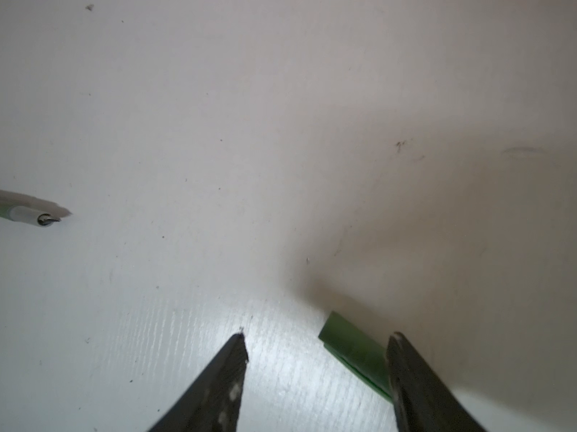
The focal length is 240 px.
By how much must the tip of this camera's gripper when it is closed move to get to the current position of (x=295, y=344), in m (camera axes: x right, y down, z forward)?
(-0.006, 0.012, 0.028)

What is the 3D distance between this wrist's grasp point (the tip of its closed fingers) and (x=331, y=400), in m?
0.042

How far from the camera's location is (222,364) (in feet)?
0.252

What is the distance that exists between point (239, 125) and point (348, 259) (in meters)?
0.086

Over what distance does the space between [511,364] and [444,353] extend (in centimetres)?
2.4

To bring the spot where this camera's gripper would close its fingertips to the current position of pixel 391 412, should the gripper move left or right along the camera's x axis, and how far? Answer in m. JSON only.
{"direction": "right", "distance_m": 0.036}

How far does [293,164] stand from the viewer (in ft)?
0.396

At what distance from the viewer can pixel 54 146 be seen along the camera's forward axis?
189 mm

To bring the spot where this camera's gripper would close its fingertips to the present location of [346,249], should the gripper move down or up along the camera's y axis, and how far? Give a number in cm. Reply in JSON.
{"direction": "up", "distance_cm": 3.4}

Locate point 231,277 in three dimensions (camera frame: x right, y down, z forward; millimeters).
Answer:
(-29, 31, 135)

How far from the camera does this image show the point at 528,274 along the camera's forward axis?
8.4cm

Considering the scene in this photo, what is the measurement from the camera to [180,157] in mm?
147

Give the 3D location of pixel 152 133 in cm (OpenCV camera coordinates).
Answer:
(-8.0, -4.7, 15.5)

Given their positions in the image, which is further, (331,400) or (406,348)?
(331,400)

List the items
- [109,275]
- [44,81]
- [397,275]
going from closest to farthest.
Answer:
[397,275] → [109,275] → [44,81]

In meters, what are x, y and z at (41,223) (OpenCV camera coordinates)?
(-0.163, 0.004, 0.183)

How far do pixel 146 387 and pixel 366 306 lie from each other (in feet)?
0.462

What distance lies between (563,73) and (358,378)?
0.144m

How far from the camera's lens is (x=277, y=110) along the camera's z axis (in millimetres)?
124

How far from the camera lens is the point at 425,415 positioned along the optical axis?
0.061m

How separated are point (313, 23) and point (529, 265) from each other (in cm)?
13.8

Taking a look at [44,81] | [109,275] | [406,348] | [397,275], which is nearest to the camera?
[406,348]

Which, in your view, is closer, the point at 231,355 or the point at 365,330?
the point at 231,355

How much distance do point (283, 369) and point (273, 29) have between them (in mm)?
164

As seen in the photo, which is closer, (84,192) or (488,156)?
(488,156)

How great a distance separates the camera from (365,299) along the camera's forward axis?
0.358ft

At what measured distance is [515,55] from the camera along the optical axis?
0.281ft
